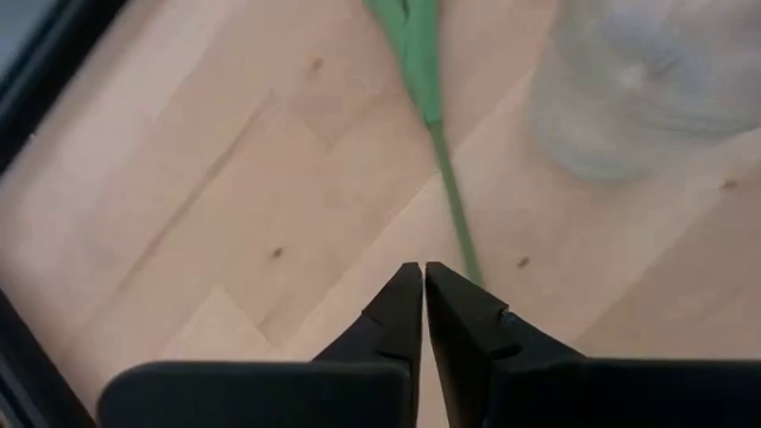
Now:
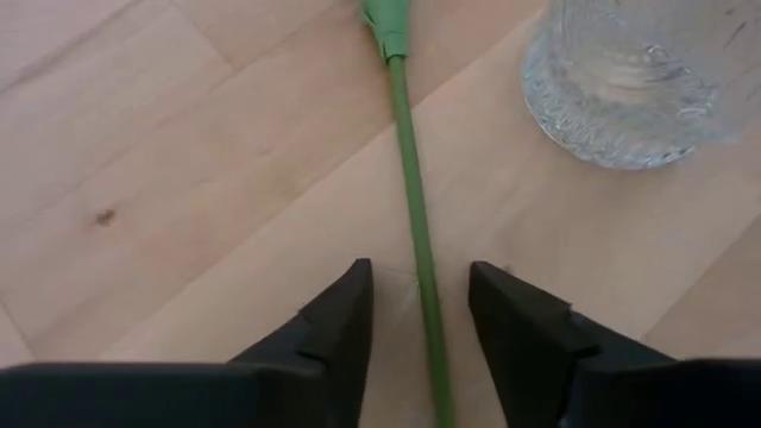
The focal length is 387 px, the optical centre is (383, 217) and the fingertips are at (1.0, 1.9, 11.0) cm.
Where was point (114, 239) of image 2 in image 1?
[286, 265]
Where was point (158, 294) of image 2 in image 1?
[316, 298]
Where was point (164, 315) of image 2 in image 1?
[321, 311]
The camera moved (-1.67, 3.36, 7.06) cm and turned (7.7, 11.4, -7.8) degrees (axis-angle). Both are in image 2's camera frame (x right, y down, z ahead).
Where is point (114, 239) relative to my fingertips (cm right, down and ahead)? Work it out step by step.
Match in image 1: (286, 265)
Lens distortion: small
With the camera's turn undone = (286, 265) rotated by (-7.7, -11.4, 7.8) degrees = (185, 304)
Parallax in x = 185 − 114 = 71 px
Pixels from centre = 185 − 383 = -198 px
Depth = (focal length × move right − pixels from centre × move ahead) ÷ parallax = (387 × (-1.67) − (-198) × 7.06) ÷ 71 = (-646.29 − (-1397.88)) ÷ 71 = 751.59 ÷ 71 = 10.6 cm
Right of the camera = (x − centre x) × depth ÷ focal length = (114 − 383) × 10.6 ÷ 387 = -7.4 cm
Down from the camera = (y − centre y) × depth ÷ focal length = (239 − 217) × 10.6 ÷ 387 = 0.6 cm
Offset = (right, down, depth) − fingertips = (-7.4, 0.6, 10.6) − (1.0, 1.9, 11.0) = (-8.4, -1.3, -0.4) cm
Between the fingers? no
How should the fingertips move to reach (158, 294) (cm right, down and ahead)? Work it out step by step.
Match in image 1: (316, 298)
Lens distortion: small
With the camera's turn undone = (316, 298) rotated by (-7.7, -11.4, 7.8) degrees = (213, 344)
Parallax in x = 213 − 158 = 55 px
Pixels from centre = 213 − 383 = -170 px
Depth = (focal length × move right − pixels from centre × move ahead) ÷ parallax = (387 × (-1.67) − (-170) × 7.06) ÷ 55 = (-646.29 − (-1200.2)) ÷ 55 = 553.91 ÷ 55 = 10.1 cm
Right of the camera = (x − centre x) × depth ÷ focal length = (158 − 383) × 10.1 ÷ 387 = -5.9 cm
Down from the camera = (y − centre y) × depth ÷ focal length = (294 − 217) × 10.1 ÷ 387 = 2.0 cm
Offset = (right, down, depth) − fingertips = (-5.9, 2.0, 10.1) − (1.0, 1.9, 11.0) = (-6.9, 0.1, -0.9) cm
Between the fingers? no
